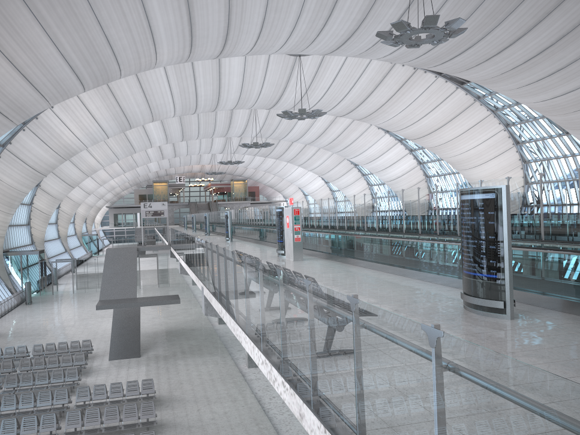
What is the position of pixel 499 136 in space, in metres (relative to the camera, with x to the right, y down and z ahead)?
(19.97, -7.75, 50.76)

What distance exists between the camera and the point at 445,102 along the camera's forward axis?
4858 centimetres

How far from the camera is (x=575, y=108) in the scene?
120 ft

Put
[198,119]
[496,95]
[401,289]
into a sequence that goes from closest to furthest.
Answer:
[401,289] → [496,95] → [198,119]

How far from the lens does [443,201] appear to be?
13843 millimetres

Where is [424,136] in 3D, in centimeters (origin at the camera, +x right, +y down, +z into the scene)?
(1363, -815, 5373)

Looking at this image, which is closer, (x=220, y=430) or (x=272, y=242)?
(x=220, y=430)

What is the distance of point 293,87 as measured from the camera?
46.6 m

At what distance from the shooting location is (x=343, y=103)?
49.9m

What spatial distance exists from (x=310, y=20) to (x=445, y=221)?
19115 mm

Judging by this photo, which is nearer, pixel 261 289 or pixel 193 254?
pixel 261 289

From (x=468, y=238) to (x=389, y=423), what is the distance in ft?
18.5

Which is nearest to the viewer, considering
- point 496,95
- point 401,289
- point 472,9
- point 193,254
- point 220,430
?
point 401,289

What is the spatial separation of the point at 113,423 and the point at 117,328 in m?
10.9

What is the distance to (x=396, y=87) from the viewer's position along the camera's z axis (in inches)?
1860

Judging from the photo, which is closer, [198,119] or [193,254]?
[193,254]

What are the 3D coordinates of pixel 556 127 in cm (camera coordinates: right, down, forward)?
(2273, -770, 4543)

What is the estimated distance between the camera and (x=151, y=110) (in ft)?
148

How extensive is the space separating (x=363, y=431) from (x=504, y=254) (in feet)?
16.3

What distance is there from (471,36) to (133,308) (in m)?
25.2

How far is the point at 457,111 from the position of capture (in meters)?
49.3

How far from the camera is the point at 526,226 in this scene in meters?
10.8

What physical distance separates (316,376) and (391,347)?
1.47m
